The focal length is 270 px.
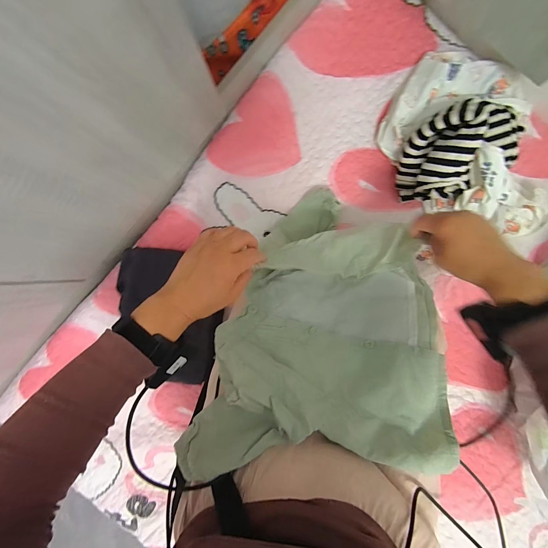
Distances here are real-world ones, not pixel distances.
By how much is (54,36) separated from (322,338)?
44.3cm

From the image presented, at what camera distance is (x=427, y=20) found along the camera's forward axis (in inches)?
19.81

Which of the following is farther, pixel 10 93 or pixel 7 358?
pixel 7 358

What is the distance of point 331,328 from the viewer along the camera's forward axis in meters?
0.449

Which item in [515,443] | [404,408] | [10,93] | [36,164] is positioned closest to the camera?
[10,93]

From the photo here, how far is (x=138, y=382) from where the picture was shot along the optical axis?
0.289 metres

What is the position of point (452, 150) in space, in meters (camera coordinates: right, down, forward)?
(0.290, -0.201, 0.443)

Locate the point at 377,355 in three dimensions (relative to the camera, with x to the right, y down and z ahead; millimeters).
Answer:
(160, 126, 422)

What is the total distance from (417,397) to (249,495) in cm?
25.8

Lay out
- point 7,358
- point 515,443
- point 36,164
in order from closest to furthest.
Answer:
point 36,164 → point 7,358 → point 515,443

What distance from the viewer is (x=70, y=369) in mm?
258

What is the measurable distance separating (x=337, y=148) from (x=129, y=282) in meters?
0.468

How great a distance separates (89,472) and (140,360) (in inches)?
20.27

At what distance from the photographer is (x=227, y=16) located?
0.443m

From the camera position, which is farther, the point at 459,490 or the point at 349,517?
the point at 459,490

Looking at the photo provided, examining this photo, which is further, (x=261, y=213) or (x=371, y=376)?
(x=261, y=213)

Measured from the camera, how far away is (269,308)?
427mm

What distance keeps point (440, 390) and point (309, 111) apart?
52.9 cm

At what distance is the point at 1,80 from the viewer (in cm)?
21.4

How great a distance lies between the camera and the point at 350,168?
1.790 ft

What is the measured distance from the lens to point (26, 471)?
21.8 cm

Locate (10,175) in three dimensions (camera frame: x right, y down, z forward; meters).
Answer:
(-0.261, -0.098, 0.271)

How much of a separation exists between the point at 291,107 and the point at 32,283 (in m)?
0.526
